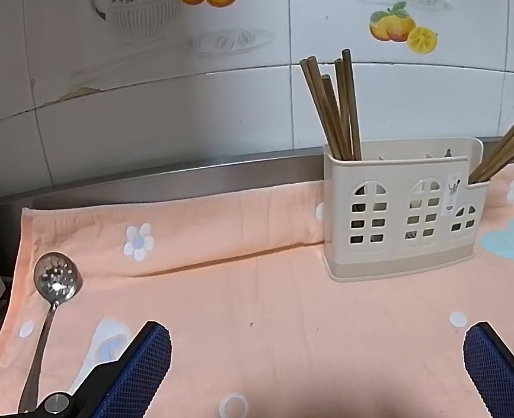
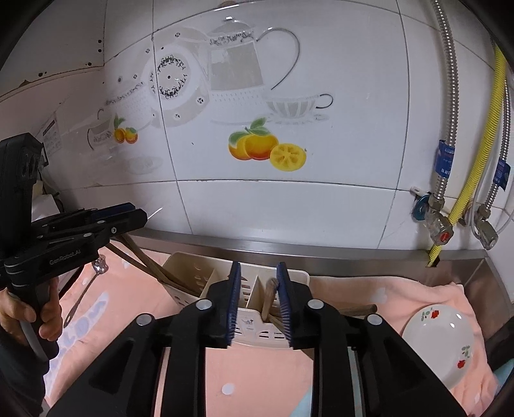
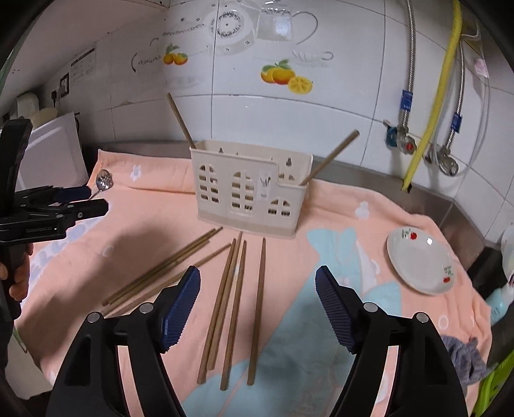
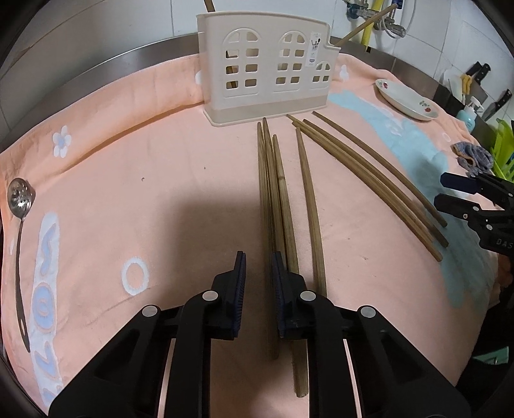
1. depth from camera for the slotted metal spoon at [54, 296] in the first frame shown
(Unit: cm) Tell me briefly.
About 40.1 cm.
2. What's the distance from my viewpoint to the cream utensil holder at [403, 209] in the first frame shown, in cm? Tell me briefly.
Depth: 35.4 cm.
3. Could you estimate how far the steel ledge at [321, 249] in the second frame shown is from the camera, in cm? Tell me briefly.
Close to 29.9 cm.
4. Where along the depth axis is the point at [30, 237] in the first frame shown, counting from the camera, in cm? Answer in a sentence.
The depth is 41.0 cm.
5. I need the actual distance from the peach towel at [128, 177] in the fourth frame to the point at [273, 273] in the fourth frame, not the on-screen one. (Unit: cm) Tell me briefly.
Approximately 17.2 cm.
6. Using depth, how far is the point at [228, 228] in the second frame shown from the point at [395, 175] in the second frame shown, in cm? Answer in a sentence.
The distance is about 26.8 cm.
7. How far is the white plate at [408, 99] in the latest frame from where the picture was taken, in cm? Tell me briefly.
About 35.6 cm from the camera.
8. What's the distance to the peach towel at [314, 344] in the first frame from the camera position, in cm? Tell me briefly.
31.8 cm from the camera.
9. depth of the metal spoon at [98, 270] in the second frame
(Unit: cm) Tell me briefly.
Close to 41.3 cm.
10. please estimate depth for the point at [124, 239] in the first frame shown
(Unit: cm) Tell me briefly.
About 43.9 cm.
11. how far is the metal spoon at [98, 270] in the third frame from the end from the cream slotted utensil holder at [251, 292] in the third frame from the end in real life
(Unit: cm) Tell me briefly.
Roughly 46.4 cm in a straight line.
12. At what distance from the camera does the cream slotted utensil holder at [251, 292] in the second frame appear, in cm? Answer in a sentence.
The depth is 26.6 cm.
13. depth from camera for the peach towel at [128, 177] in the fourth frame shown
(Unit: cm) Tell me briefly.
17.4 cm, roughly.
